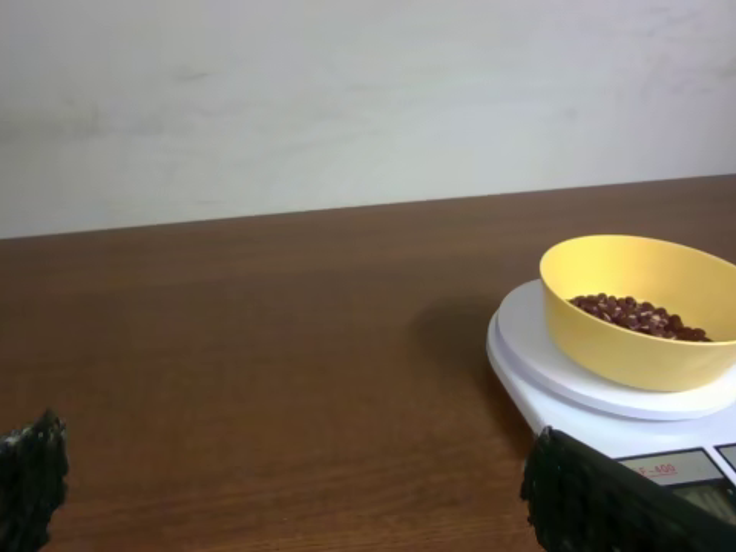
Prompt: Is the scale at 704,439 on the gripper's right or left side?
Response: I'd say right.

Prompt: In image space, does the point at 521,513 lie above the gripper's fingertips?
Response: No.

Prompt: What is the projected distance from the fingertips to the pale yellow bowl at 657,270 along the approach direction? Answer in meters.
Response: The pale yellow bowl at 657,270: 0.233 meters.

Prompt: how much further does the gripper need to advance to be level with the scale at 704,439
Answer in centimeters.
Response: Approx. 13.2 centimeters.

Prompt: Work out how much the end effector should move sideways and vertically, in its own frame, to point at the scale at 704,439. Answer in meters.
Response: The gripper should go 0.219 meters right and 0.126 meters down.

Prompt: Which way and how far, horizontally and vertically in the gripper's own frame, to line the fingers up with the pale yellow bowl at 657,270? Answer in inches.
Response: Move 9.5 inches right and 2.8 inches down.

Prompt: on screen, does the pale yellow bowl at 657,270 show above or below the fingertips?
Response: The pale yellow bowl at 657,270 appears above the fingertips in the image.

